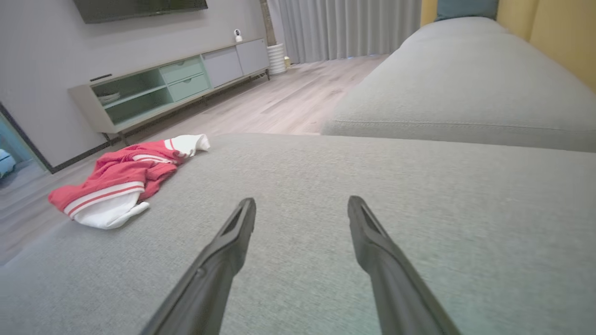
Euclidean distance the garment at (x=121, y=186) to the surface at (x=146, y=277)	0.16 metres
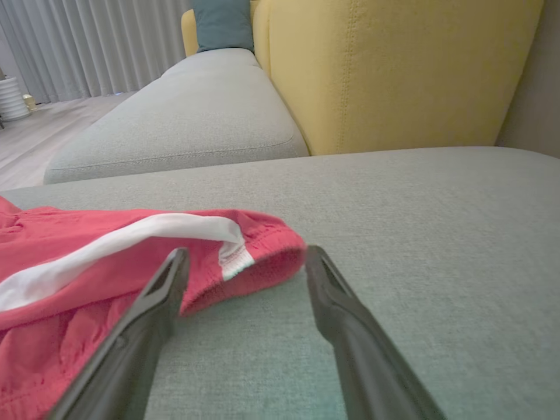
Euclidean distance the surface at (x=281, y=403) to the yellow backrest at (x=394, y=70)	0.47 metres
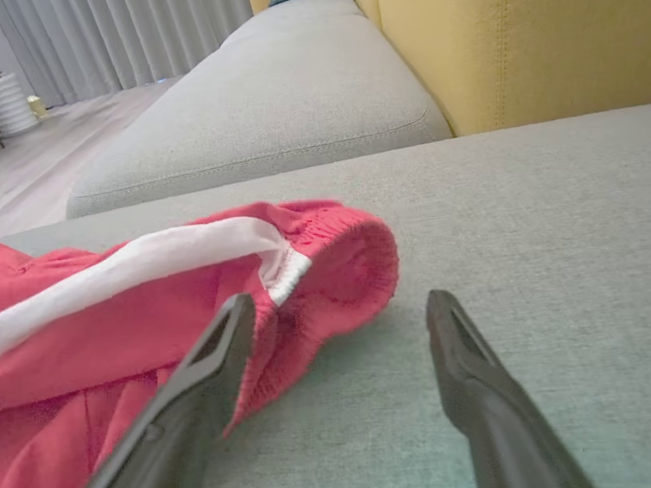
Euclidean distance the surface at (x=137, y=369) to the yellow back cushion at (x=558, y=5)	0.47 metres
